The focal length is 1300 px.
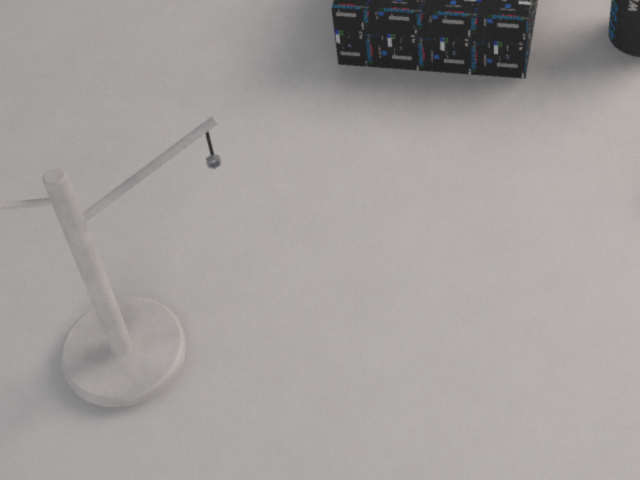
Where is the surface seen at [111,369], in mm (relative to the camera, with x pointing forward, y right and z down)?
(1050, -169, 105)

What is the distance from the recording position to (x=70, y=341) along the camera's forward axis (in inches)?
42.17

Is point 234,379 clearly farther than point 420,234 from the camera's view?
No

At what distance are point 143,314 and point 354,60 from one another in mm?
342

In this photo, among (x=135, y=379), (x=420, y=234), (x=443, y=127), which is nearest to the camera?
(x=135, y=379)

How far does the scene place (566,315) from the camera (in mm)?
1055

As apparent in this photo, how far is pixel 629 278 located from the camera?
1072 mm

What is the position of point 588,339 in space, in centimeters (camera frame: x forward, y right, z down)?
(103.9, 21.5, 8.0)

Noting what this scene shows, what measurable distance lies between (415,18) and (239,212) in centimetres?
24.3

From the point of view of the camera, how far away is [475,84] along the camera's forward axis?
122.7 centimetres

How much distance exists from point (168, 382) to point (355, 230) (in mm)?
215

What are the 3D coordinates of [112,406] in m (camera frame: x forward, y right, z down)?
(1.040, -0.167, 0.134)

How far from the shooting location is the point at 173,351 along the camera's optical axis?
3.460 feet

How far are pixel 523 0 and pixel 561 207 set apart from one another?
201mm

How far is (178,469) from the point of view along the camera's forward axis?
1.003 metres

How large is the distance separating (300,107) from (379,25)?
0.352ft

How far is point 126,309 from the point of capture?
1086 mm

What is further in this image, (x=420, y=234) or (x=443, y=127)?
(x=443, y=127)

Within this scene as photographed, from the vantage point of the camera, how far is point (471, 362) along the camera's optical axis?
1036 mm

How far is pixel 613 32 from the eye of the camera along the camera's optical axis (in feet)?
4.015

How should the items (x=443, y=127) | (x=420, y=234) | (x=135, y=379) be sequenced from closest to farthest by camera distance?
(x=135, y=379) → (x=420, y=234) → (x=443, y=127)

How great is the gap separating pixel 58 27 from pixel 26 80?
0.078 m

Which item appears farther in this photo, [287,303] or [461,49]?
[461,49]
